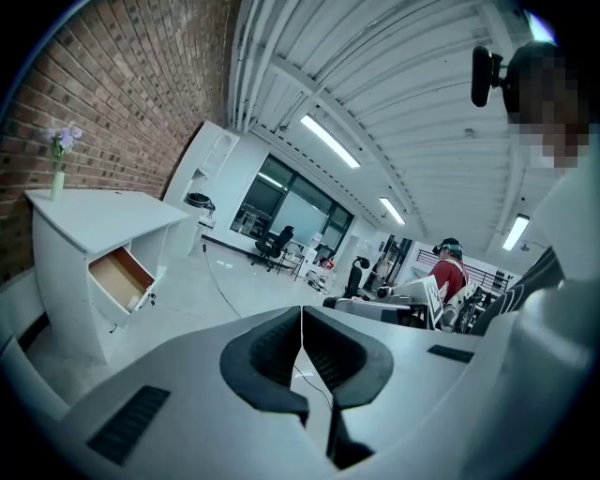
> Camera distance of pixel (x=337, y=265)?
From where the picture was taken, pixel (x=337, y=265) is about 15.9 ft away.
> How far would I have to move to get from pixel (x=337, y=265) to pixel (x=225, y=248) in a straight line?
The straight-line distance between pixel (x=337, y=265) and pixel (x=225, y=248) is 11.9 ft.
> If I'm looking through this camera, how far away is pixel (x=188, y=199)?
Pixel (x=188, y=199) is at a depth of 5.5 ft.
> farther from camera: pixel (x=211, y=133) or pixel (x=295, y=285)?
Looking at pixel (x=211, y=133) and pixel (x=295, y=285), the one further back is pixel (x=295, y=285).
